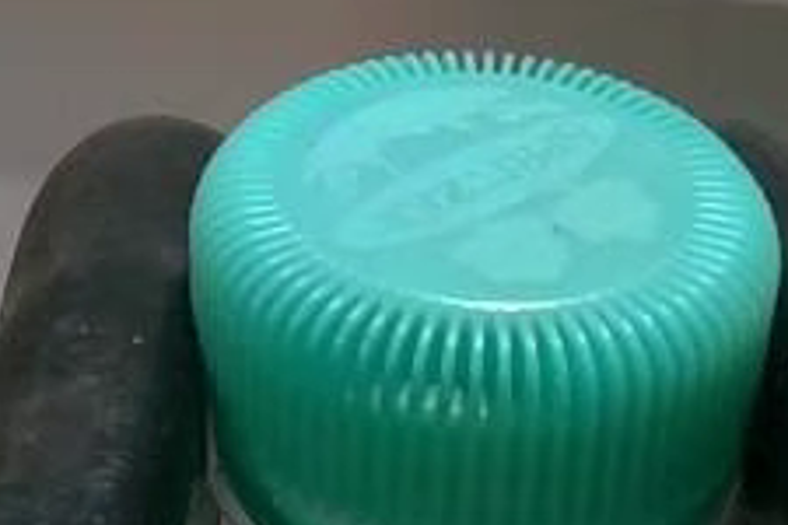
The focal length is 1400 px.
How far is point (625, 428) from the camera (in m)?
0.07
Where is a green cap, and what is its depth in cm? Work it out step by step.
Position in the image: (488, 278)
Edge pixels: (204, 337), (765, 337)
Apparent span = 765 − 204 = 561 px
Actual span ≈ 2.8 cm
Distance = focal length × actual span ÷ apparent span = 1400 × 2.8 ÷ 561 = 7.0 cm
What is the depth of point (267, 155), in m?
0.08
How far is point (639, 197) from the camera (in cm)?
7.4
